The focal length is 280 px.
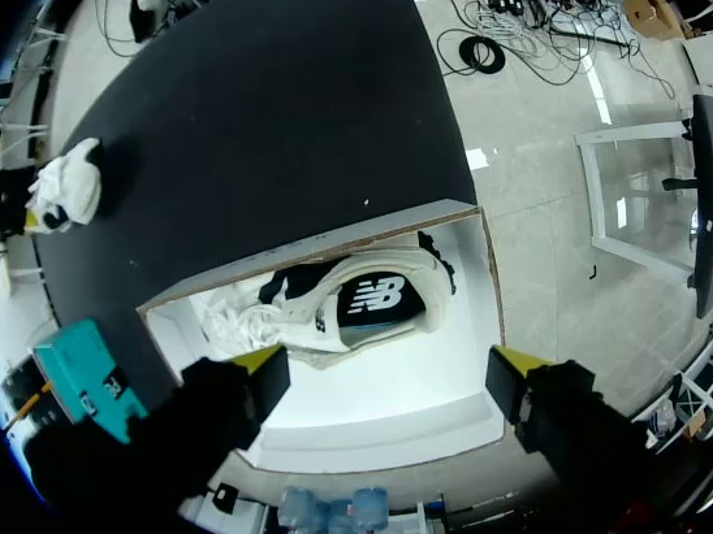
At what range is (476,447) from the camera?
266 millimetres

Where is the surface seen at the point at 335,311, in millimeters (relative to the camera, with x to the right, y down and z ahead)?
(-17, 35, 216)

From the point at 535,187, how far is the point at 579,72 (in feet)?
2.46

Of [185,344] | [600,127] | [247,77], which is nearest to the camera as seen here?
[247,77]

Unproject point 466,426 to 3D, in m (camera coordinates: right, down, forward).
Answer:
(0.142, 0.220, 0.304)

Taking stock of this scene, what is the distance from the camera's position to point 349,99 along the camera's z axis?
0.854 ft

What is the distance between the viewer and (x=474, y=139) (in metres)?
0.94

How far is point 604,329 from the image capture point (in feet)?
3.72

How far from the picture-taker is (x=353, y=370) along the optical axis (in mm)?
352

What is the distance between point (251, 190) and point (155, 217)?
0.18 meters

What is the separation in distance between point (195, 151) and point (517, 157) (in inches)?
44.78

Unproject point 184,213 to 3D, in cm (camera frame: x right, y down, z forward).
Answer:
(-23.5, -6.8, 31.3)

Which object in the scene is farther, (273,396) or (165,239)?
(165,239)

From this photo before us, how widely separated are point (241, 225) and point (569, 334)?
5.308 feet

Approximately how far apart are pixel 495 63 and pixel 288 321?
1251 millimetres

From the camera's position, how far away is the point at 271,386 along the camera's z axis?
9.3 cm

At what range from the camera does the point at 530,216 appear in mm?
1004

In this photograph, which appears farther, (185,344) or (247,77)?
(185,344)

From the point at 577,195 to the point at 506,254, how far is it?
19.03 inches

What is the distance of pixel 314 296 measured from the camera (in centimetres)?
21.8

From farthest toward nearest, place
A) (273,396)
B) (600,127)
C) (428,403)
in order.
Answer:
1. (600,127)
2. (428,403)
3. (273,396)

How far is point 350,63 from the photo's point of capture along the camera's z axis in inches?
9.71

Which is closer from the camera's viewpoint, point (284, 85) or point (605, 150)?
point (284, 85)
